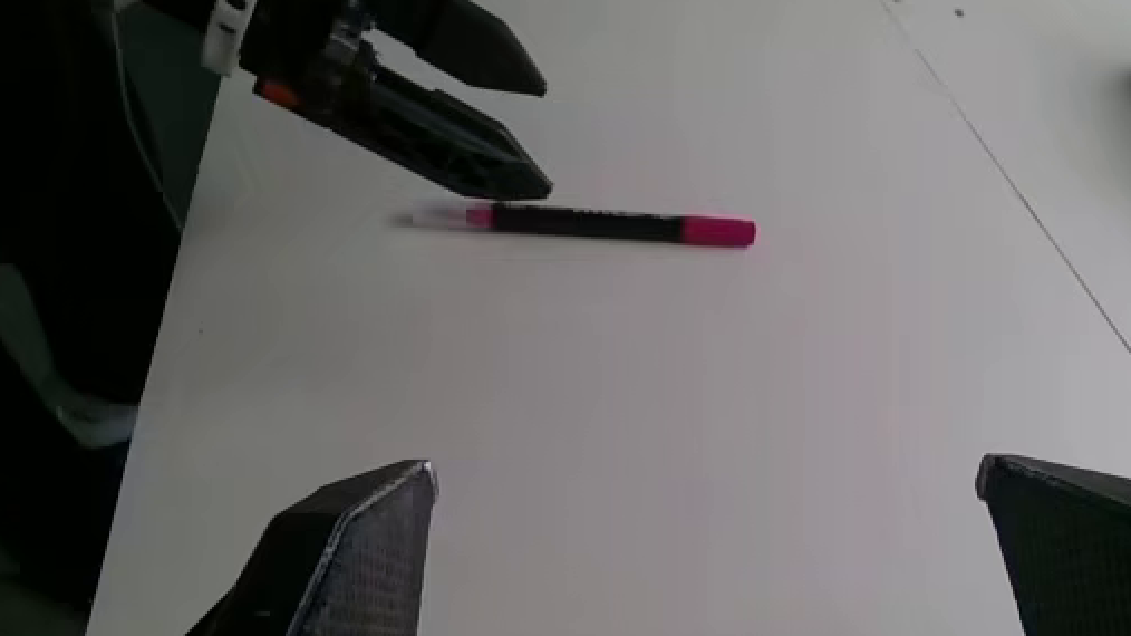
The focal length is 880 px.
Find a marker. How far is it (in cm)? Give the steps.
Pixel: (708, 230)
Edges: (466, 217), (754, 234)
Apparent size = sqrt((754 - 466)^2 + (234 - 217)^2) = 289 px
Real size: about 12.3 cm
Depth = focal length * real size / apparent size = 880 * 12.3 / 289 = 37.5 cm
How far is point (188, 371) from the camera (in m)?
0.301
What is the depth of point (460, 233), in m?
0.362
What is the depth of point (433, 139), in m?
0.294
